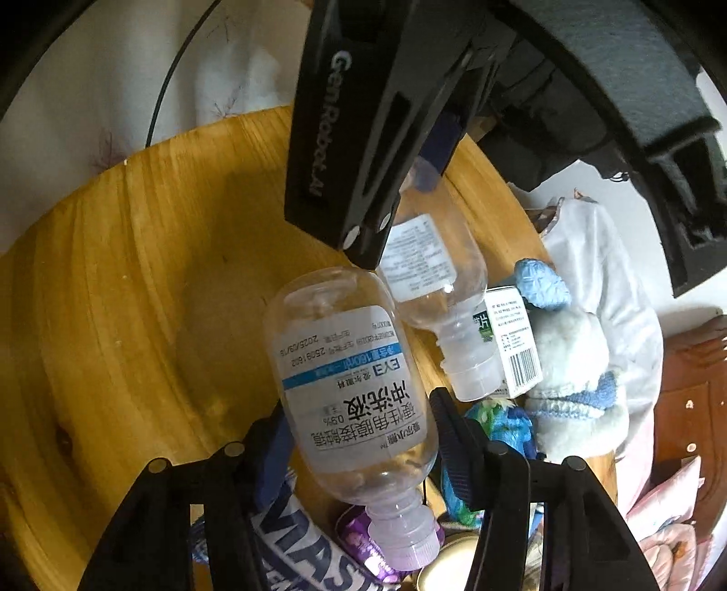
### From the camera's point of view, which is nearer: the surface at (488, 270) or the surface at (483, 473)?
the surface at (483, 473)

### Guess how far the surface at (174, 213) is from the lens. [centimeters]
12.5 cm

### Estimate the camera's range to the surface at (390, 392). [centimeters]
9.0 cm

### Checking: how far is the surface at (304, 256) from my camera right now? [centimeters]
14.5 cm

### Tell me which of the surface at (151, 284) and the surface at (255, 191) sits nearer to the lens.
the surface at (151, 284)

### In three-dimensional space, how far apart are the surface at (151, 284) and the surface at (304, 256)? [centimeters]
8.5 cm

